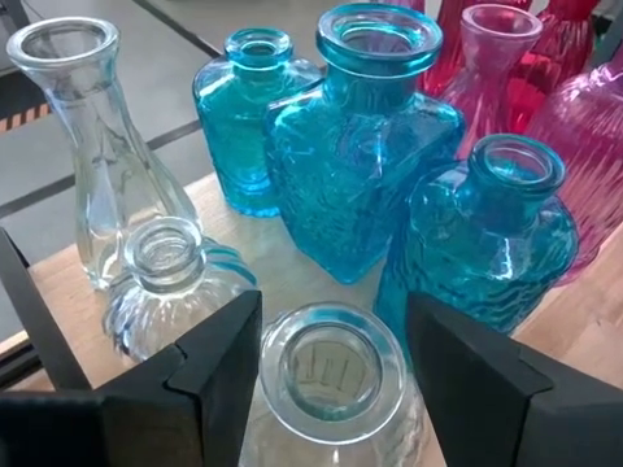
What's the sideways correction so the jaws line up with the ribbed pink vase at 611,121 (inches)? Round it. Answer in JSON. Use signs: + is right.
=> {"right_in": 5}
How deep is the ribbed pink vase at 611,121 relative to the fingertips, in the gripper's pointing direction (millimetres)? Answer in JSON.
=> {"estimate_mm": 83}
